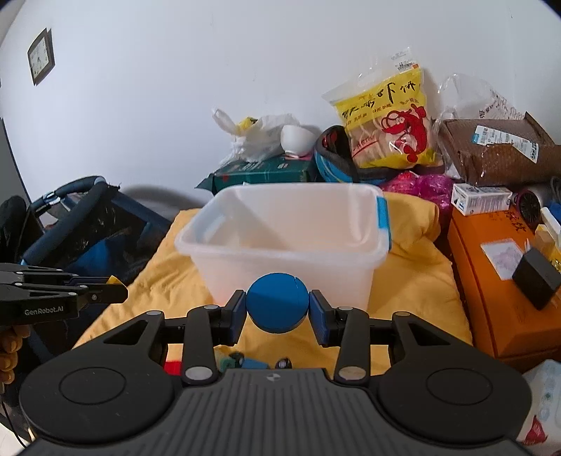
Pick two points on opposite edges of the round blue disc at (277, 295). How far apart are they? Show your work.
Real size ≈ 3.2 cm
Endpoints: (277, 273), (277, 333)
Apparent size = 333 − 273 = 60 px
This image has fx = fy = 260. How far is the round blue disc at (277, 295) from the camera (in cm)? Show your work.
Depth = focal length × real size ÷ apparent size = 260 × 3.2 ÷ 60 = 13.9 cm
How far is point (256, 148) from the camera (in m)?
0.692
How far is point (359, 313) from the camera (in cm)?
9.3
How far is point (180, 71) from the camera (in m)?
0.710
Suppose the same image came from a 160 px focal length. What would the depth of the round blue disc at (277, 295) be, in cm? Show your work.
Depth = focal length × real size ÷ apparent size = 160 × 3.2 ÷ 60 = 8.5 cm
